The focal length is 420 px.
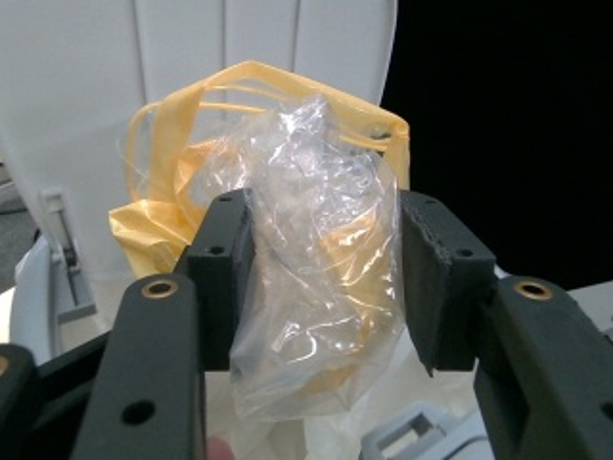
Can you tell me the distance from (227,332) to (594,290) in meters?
0.333

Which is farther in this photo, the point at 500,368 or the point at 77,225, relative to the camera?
the point at 77,225

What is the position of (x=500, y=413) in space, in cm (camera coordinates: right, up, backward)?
(3.4, -3.2, -7.3)

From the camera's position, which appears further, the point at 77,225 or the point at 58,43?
the point at 77,225

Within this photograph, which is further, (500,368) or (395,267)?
(395,267)

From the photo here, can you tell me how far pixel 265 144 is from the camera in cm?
12.5

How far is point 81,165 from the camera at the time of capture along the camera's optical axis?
0.488ft

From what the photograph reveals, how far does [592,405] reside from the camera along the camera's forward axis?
0.053 metres

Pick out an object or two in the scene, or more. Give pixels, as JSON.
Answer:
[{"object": "crumpled clear-and-yellow plastic bag", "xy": [313, 240]}]

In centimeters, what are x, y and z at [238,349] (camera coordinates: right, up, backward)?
(-1.5, -2.6, -8.8)

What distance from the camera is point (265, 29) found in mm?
164

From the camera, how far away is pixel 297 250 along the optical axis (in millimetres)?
101

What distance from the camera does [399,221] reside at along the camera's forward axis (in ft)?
0.356

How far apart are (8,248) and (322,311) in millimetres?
1553

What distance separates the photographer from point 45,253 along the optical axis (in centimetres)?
15.8

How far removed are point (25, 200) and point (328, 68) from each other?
13.3 cm

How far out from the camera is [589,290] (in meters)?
0.322

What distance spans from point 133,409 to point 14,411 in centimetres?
1.6
